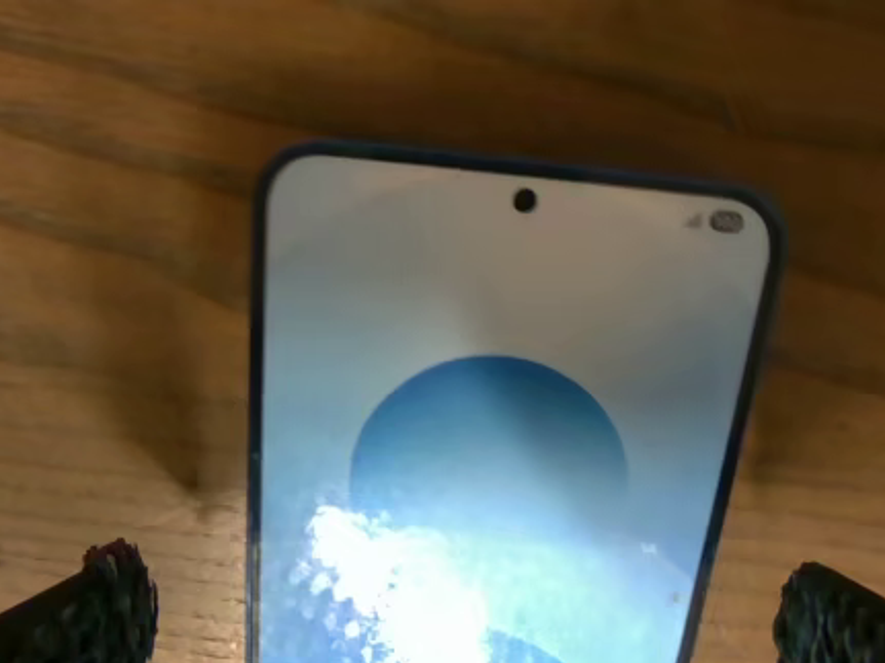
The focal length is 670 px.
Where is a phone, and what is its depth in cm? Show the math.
Location: (512, 306)
Opposite edges: (252, 440), (736, 450)
Size in the image = √((736 - 252)² + (450 - 440)²) = 484 px
True size ≈ 7.5 cm
Depth = focal length · true size / size in the image = 670 · 7.5 / 484 = 10.4 cm
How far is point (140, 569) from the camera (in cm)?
11.2
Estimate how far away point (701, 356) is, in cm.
10.0
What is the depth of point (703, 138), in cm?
9.8
